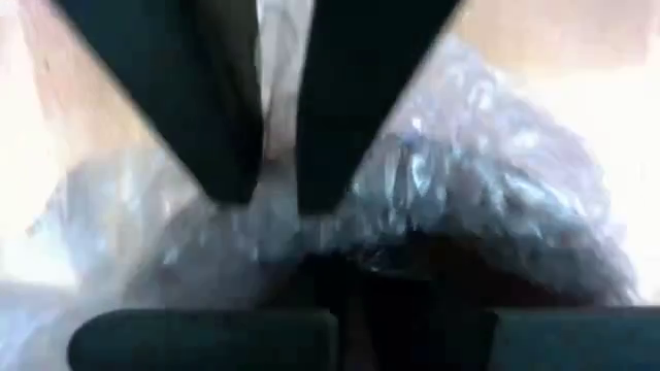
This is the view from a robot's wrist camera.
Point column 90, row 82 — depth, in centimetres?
13.9 cm
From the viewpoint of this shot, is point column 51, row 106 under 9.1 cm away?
no
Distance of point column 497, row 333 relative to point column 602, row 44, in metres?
0.151 m
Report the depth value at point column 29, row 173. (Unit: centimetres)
14.4 cm
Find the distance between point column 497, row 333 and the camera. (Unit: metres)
0.035 m
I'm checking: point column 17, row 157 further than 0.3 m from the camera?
no
